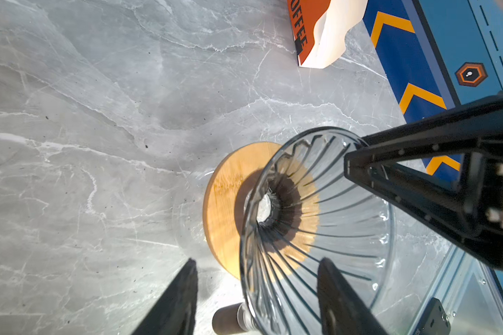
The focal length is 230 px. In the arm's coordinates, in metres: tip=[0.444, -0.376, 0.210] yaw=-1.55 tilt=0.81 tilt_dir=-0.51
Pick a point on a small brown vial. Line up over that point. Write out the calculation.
Small brown vial: pixel (226, 318)
Where the gripper would land: (207, 242)
Gap right in the picture ≈ 0.038 m
Gap up in the picture ≈ -0.075 m
Picture right, in the arm's axes = (cos(yaw), sin(yaw)) = (cos(-1.55), sin(-1.55)) = (0.021, -1.000)
Picture up, in the arm's axes = (-sin(yaw), cos(yaw)) = (1.000, 0.021)
Move = gap right * picture right + gap up * picture up = 0.038 * (0.021, -1.000) + (-0.075) * (1.000, 0.021) = (-0.074, -0.040) m
Goal = tip + move = (0.444, -0.376) + (-0.074, -0.040) = (0.370, -0.416) m
Distance to move = sqrt((-0.074)^2 + (-0.040)^2) = 0.084 m
Lined up already (within 0.02 m)? 0.084 >= 0.02, so no
